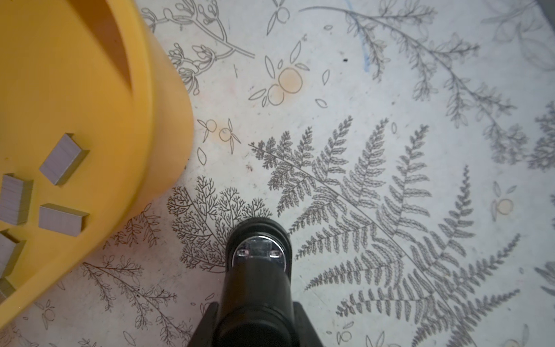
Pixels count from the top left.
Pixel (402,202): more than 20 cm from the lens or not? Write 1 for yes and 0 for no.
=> 0
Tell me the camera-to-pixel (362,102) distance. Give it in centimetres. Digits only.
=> 12.2
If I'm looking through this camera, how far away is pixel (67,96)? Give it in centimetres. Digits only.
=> 11.9
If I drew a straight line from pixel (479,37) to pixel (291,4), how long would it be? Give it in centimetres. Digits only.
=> 9.1
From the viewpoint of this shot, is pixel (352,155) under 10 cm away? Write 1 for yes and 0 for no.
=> 0
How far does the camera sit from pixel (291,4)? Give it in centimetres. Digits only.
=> 11.9
